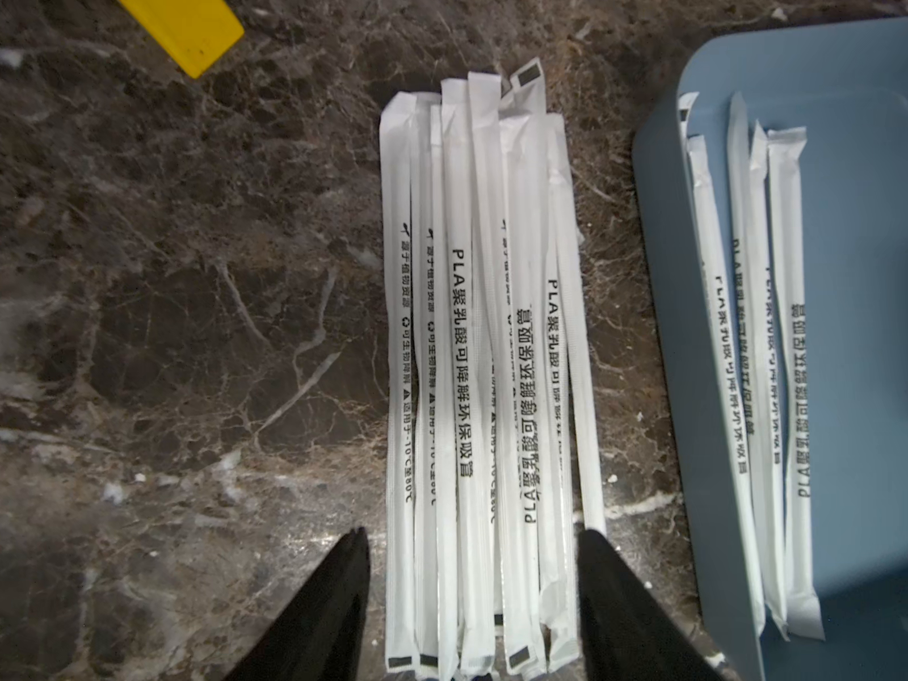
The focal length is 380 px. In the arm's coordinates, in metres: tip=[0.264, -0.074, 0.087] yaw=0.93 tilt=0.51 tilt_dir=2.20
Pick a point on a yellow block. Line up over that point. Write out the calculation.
Yellow block: pixel (196, 29)
Where the gripper would land: (437, 459)
Error right in the picture ≈ -0.094 m
Error up in the picture ≈ 0.162 m
Picture right, in the arm's axes = (cos(yaw), sin(yaw)) = (cos(0.93), sin(0.93)) = (0.598, 0.802)
Picture up, in the arm's axes = (-sin(yaw), cos(yaw)) = (-0.802, 0.598)
Move = error right * picture right + error up * picture up = -0.094 * (0.598, 0.802) + 0.162 * (-0.802, 0.598) = (-0.186, 0.021) m
New position = tip + move = (0.264, -0.074) + (-0.186, 0.021) = (0.078, -0.053) m
Distance to move = sqrt((-0.186)^2 + 0.021^2) = 0.187 m
Lined up to begin with (within 0.02 m)? 0.187 >= 0.02, so no
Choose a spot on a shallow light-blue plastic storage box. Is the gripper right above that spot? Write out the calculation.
Shallow light-blue plastic storage box: pixel (899, 93)
Where the gripper would land: (437, 459)
Error right in the picture ≈ 0.246 m
Error up in the picture ≈ 0.169 m
Picture right, in the arm's axes = (cos(yaw), sin(yaw)) = (cos(0.93), sin(0.93)) = (0.598, 0.802)
Picture up, in the arm's axes = (-sin(yaw), cos(yaw)) = (-0.802, 0.598)
Move = error right * picture right + error up * picture up = 0.246 * (0.598, 0.802) + 0.169 * (-0.802, 0.598) = (0.012, 0.298) m
New position = tip + move = (0.264, -0.074) + (0.012, 0.298) = (0.276, 0.224) m
Distance to move = sqrt(0.012^2 + 0.298^2) = 0.298 m
Lined up (within 0.02 m)? 0.298 >= 0.02, so no
